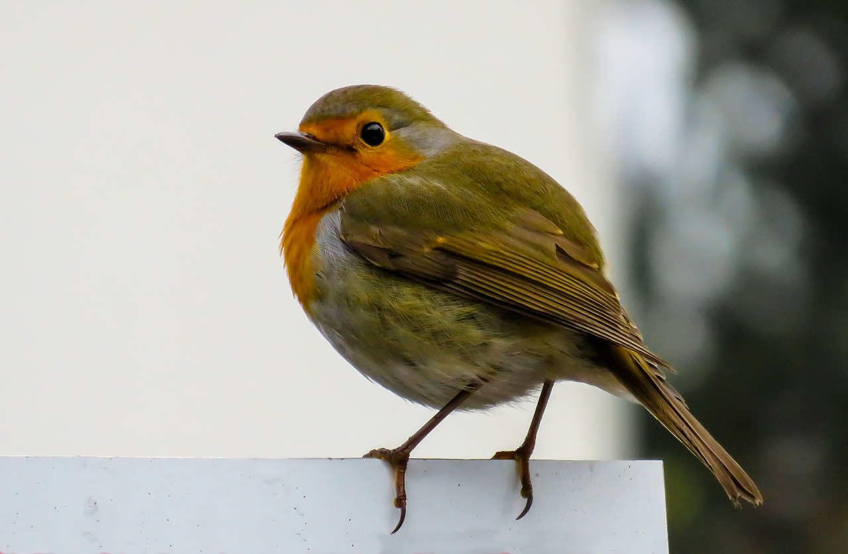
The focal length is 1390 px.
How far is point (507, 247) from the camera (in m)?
0.29
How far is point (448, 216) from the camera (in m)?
0.29
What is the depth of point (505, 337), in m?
0.28
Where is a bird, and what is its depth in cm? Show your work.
Location: (461, 278)
Endpoints: (281, 132), (756, 505)
Apparent size = sqrt((756 - 281)^2 + (505 - 132)^2) = 604 px
True size ≈ 12.6 cm
Distance = focal length * true size / apparent size = 1390 * 12.6 / 604 = 29.0 cm
